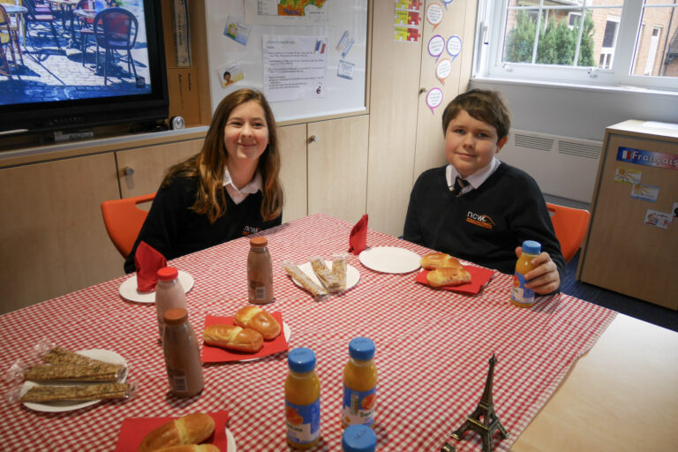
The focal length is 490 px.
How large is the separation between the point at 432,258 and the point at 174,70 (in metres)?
1.65

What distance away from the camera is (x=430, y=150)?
384 cm

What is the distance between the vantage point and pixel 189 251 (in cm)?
176

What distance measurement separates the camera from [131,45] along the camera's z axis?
2148mm

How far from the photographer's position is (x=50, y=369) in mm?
960

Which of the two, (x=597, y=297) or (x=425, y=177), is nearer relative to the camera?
(x=425, y=177)

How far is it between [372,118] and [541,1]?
5.36ft

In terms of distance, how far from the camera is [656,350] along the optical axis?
3.68 ft

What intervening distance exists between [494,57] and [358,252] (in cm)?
302

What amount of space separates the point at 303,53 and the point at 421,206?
133 cm

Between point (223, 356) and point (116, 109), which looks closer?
point (223, 356)

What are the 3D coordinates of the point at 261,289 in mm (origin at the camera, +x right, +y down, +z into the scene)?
(-199, 163, 1250)

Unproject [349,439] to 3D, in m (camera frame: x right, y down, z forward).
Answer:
(0.01, 0.29, 0.66)

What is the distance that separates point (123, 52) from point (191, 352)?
5.68 feet

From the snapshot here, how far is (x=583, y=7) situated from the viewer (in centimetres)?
344

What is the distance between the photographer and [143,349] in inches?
42.2

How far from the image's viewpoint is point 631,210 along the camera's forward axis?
2744 millimetres

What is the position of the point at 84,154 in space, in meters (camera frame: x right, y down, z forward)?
(-1.08, -0.30, 2.06)

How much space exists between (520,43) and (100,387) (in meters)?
3.88

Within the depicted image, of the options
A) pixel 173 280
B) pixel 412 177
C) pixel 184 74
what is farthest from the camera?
pixel 412 177

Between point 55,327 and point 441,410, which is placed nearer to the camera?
point 441,410

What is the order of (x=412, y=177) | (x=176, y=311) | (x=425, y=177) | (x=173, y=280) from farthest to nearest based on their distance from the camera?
(x=412, y=177)
(x=425, y=177)
(x=173, y=280)
(x=176, y=311)

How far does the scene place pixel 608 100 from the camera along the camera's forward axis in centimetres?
322
